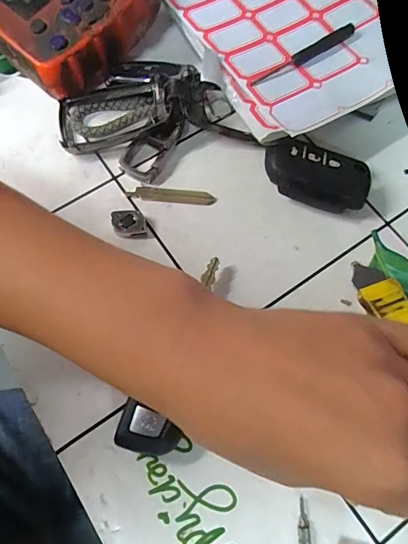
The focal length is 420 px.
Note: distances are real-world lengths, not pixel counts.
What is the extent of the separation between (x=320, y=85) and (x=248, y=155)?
61mm

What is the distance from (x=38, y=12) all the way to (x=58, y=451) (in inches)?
10.07

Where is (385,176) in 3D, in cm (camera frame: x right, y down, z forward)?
(11.6, -6.1, 26.7)

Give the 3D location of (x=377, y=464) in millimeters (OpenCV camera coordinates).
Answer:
(54, 60, 131)

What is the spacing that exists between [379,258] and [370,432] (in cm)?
13.8

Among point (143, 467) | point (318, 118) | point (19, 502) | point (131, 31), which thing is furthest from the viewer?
point (19, 502)

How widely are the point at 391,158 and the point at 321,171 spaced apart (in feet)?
0.19

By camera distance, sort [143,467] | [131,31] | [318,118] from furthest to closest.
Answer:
[131,31]
[318,118]
[143,467]

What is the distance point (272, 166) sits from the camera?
25.2 centimetres

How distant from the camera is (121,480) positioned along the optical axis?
0.20 m

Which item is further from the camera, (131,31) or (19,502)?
(19,502)

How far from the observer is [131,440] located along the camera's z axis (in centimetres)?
19.8

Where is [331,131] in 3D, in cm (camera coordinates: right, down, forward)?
(8.3, -9.2, 27.3)

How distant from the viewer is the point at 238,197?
260 millimetres

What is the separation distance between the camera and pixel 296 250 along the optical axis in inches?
9.78

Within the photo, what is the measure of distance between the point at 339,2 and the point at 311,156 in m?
0.12

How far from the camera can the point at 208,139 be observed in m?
0.27

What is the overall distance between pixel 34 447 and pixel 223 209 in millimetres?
262

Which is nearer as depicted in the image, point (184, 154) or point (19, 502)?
point (184, 154)

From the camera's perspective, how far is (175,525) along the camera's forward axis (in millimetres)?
197

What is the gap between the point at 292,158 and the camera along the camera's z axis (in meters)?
0.25

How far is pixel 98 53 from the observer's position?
26.5 cm

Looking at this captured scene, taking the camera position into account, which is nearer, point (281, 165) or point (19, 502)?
point (281, 165)
